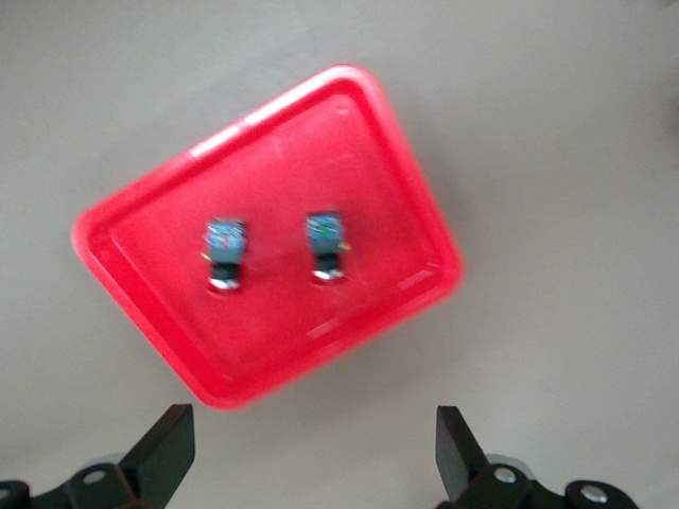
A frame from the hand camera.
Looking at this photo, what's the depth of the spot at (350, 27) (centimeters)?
38.6 centimeters
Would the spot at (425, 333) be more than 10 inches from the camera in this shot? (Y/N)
Y
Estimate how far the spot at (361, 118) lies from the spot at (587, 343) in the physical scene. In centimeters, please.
40.8 centimeters
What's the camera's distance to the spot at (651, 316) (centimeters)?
53.0 centimeters
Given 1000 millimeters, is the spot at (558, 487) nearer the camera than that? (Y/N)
Y
